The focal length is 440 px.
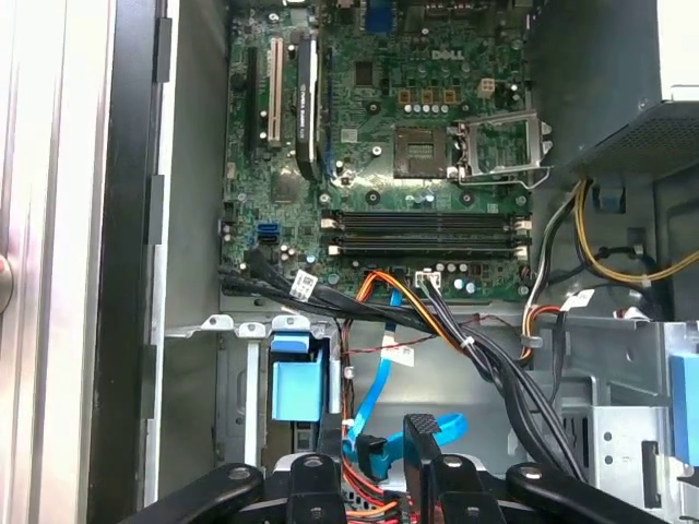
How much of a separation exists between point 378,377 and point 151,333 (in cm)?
14.8

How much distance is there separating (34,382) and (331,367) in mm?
298

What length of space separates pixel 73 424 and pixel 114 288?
0.795ft

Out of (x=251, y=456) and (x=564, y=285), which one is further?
(x=564, y=285)

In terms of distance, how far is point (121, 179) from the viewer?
7.47 inches

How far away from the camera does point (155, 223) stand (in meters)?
0.193

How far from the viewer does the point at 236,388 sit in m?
0.350

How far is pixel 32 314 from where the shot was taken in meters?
0.363

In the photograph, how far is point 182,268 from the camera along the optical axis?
258 mm

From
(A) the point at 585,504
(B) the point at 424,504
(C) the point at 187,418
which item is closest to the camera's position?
(A) the point at 585,504

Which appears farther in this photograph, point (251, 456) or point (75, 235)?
point (75, 235)

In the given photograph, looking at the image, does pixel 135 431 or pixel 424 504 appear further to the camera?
pixel 135 431

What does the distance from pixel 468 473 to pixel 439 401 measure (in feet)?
0.827

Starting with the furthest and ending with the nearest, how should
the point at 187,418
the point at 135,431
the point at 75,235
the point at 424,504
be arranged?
the point at 75,235, the point at 187,418, the point at 135,431, the point at 424,504

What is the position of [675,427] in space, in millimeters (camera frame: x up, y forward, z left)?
(-70, 187, -143)

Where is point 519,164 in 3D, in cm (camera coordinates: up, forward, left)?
(8.0, 33.7, -13.5)

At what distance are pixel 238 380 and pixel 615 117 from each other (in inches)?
12.48

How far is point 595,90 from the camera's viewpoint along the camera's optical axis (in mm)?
262

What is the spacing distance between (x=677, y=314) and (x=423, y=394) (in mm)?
205

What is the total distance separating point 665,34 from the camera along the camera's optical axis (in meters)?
0.208

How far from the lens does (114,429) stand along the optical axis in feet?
0.593

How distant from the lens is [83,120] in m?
0.378

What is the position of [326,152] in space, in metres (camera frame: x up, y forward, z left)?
(0.087, 0.329, 0.016)
